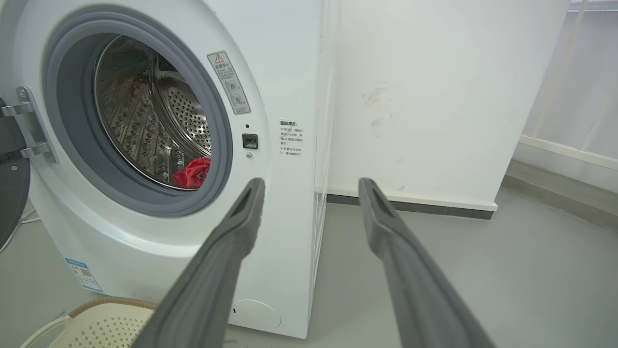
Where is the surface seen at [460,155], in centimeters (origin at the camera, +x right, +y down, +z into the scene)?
(56.0, -6.0, 85.8)

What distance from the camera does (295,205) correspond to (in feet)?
1.185

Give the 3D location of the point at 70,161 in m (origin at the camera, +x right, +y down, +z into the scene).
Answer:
(-0.446, -0.020, 0.431)

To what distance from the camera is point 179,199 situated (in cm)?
44.8

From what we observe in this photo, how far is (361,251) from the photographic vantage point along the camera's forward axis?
0.802 m

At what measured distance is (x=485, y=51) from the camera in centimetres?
71.5

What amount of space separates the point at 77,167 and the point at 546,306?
3.878 ft

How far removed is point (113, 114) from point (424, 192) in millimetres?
1030

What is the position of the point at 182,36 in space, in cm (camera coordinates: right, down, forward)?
(-16.0, -17.2, 29.9)

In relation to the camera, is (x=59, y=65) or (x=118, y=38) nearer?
(x=59, y=65)

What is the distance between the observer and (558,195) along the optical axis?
1037 millimetres

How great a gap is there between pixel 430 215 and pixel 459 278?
31.3cm

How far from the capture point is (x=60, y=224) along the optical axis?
48.6 cm

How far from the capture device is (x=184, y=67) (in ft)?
1.017

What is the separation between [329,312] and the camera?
60.7cm

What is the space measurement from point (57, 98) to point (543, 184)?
68.73 inches

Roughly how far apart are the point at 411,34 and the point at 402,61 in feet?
0.262

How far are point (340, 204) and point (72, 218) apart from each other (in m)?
0.849

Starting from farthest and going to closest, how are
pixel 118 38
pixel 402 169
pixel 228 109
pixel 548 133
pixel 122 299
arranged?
pixel 548 133 > pixel 402 169 > pixel 122 299 > pixel 118 38 > pixel 228 109

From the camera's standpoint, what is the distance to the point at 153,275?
1.666ft

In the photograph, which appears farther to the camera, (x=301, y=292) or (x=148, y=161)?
(x=148, y=161)

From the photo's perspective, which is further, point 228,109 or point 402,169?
point 402,169

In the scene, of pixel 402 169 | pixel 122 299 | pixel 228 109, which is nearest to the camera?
pixel 228 109
